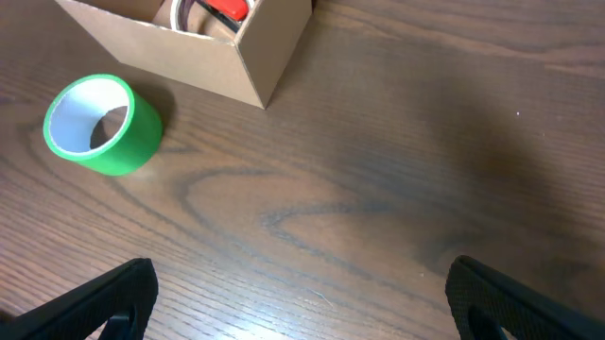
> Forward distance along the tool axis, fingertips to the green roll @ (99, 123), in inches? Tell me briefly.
About 9.8 inches.
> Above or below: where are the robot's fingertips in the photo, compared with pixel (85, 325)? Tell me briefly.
The robot's fingertips appear above pixel (85, 325) in the photo.
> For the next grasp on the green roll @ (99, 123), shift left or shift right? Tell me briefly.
Hmm, left.
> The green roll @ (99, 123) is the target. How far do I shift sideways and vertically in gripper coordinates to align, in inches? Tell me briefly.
You'd move 8.7 inches left and 0.9 inches down.
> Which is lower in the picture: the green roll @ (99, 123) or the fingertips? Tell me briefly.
The fingertips are lower in the picture.
